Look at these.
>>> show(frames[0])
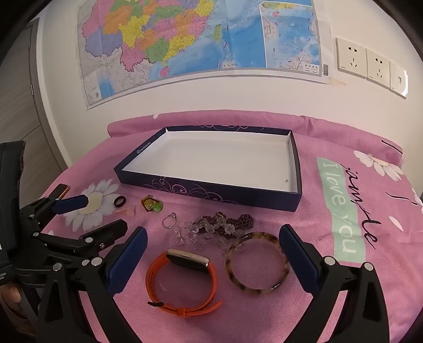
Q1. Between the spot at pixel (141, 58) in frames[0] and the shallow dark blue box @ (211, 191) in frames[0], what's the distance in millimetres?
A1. About 476mm, straight-line.

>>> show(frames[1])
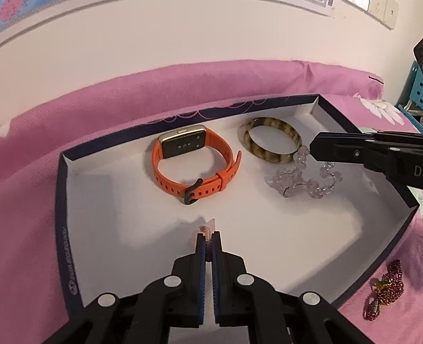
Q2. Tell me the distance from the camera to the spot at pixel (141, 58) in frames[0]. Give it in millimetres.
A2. I'd say 352mm.

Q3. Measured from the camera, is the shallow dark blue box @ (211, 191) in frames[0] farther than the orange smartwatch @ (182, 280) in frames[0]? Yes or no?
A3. Yes.

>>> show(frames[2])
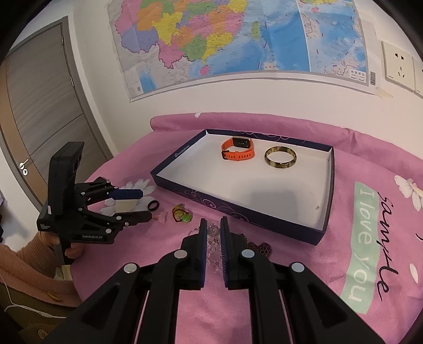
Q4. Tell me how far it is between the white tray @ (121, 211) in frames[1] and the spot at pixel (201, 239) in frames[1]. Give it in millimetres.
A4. Looks like 73mm.

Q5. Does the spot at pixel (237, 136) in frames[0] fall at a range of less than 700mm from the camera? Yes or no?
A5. Yes.

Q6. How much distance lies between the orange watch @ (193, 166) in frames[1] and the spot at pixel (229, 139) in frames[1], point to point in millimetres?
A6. approx 49mm

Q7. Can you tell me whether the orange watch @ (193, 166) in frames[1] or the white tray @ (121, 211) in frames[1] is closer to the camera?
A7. Looks like the white tray.

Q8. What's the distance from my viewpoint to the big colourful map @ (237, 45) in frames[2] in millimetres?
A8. The big colourful map @ (237, 45) in frames[2] sits about 275mm away.

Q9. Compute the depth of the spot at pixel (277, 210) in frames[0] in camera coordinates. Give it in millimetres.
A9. The depth is 185mm.

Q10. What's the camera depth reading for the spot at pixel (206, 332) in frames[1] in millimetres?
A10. Depth: 101mm.

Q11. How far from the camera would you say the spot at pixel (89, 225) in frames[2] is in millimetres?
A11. 145mm or so.

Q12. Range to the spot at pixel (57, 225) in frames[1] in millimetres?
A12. 108mm from the camera.

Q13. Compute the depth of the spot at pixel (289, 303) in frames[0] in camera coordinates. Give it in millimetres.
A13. 100mm.

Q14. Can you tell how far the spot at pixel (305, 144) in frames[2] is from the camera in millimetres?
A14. Roughly 263mm from the viewpoint.

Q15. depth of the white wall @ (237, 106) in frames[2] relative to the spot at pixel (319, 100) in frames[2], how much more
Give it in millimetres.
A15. Around 139mm, I think.

